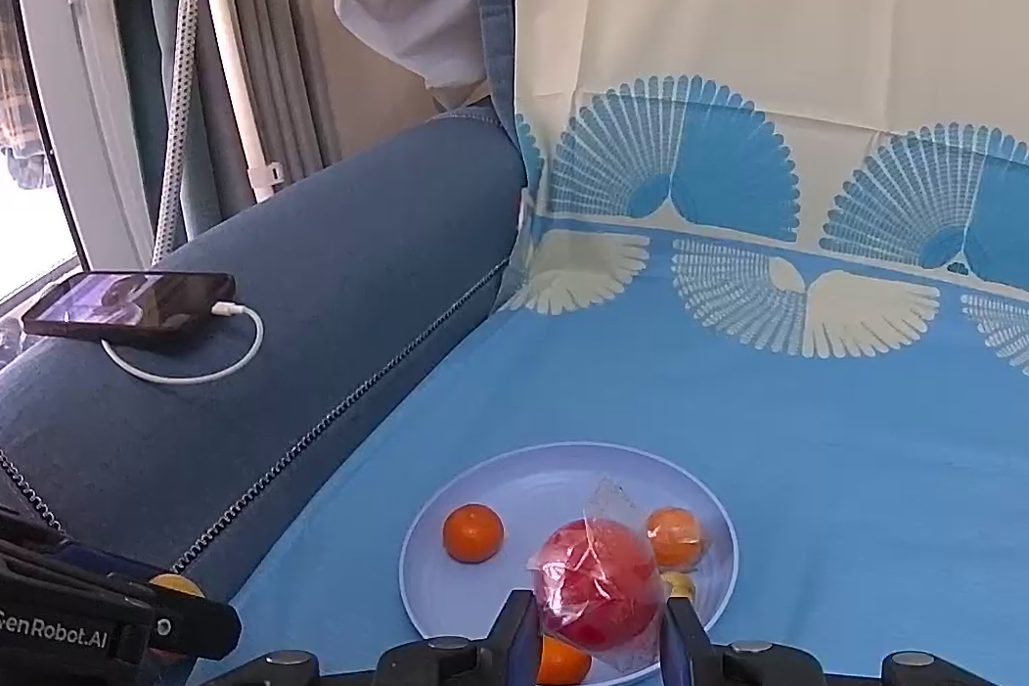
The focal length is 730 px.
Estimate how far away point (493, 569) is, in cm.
44.4
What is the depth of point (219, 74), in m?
0.78
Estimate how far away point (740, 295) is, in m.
0.70
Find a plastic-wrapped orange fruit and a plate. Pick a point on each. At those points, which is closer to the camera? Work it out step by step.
Plastic-wrapped orange fruit: at (676, 537), depth: about 42.1 cm
Plate: at (540, 488), depth: about 49.5 cm
Compare the depths: 42.1 < 49.5
Closer to the camera: plastic-wrapped orange fruit
